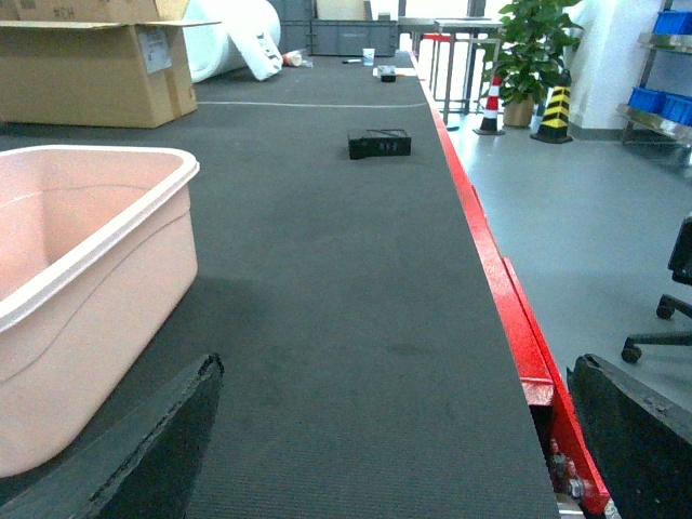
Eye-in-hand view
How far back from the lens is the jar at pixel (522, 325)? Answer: Not found
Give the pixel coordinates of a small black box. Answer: (378, 144)
